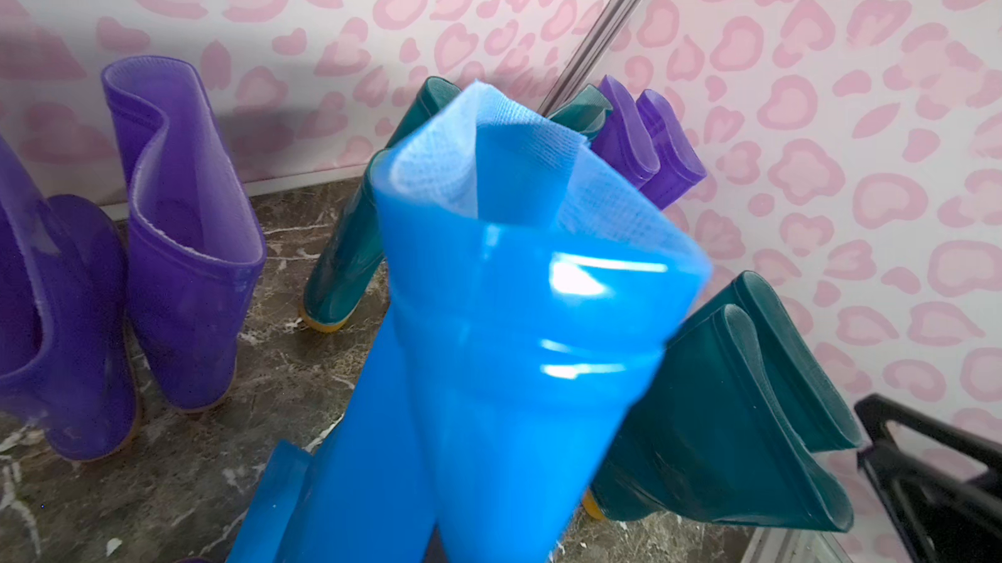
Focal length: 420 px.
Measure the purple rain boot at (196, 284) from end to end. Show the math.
Physical size ≈ 27.2 cm
Edges: (172, 59), (210, 406)
Apparent size = sqrt((210 - 172)^2 + (406 - 59)^2) = 349 px
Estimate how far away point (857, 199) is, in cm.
57.7
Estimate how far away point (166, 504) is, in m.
0.358
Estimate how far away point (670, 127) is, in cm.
56.4
